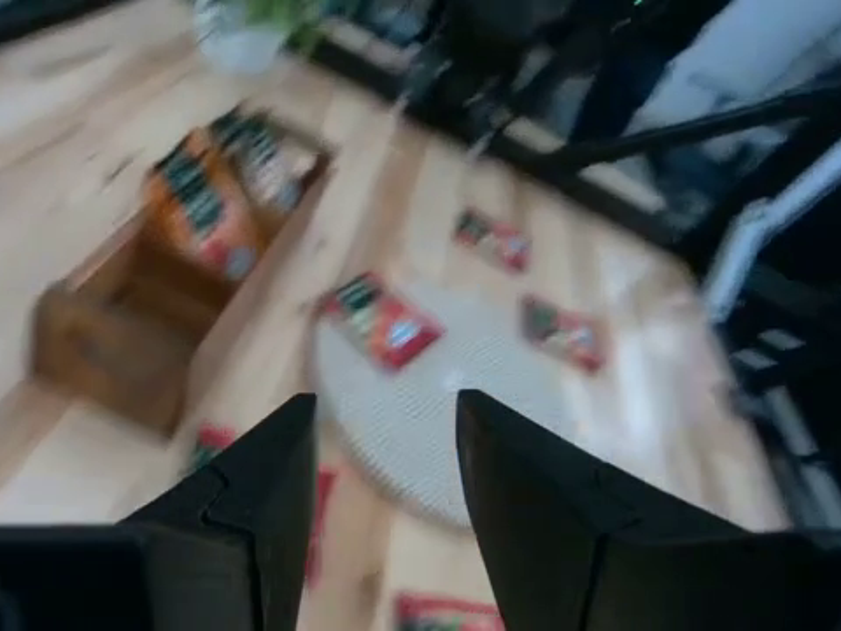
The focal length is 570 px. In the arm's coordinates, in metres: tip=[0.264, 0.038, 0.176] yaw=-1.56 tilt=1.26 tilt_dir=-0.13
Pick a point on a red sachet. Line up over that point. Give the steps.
Red sachet: at (393, 332)
Going straight down, the gripper lands: below the image
Gap right in the image: about 0.088 m
Gap up in the image: about 0.222 m
Image right, in the arm's axes = (cos(yaw), sin(yaw)) = (cos(-1.56), sin(-1.56)) = (0.011, -1.000)
Image up, in the arm's axes = (-sin(yaw), cos(yaw)) = (1.000, 0.011)
Move = gap right * image right + gap up * image up = 0.088 * (0.011, -1.000) + 0.222 * (1.000, 0.011) = (0.223, -0.086) m
New position = tip + move = (0.264, 0.038) + (0.223, -0.086) = (0.487, -0.048) m
Distance to move = sqrt(0.223^2 + (-0.086)^2) = 0.239 m
Lined up before the move (within 0.02 m)? 0.239 >= 0.02, so no
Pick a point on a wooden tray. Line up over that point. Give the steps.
Wooden tray: at (128, 365)
Going straight down, the gripper lands: below the image
Gap right in the image: about -0.060 m
Gap up in the image: about 0.111 m
Image right, in the arm's axes = (cos(yaw), sin(yaw)) = (cos(-1.56), sin(-1.56)) = (0.011, -1.000)
Image up, in the arm's axes = (-sin(yaw), cos(yaw)) = (1.000, 0.011)
Move = gap right * image right + gap up * image up = -0.060 * (0.011, -1.000) + 0.111 * (1.000, 0.011) = (0.110, 0.061) m
New position = tip + move = (0.264, 0.038) + (0.110, 0.061) = (0.374, 0.099) m
Distance to move = sqrt(0.110^2 + 0.061^2) = 0.126 m
Lined up before the move (within 0.02 m)? 0.126 >= 0.02, so no
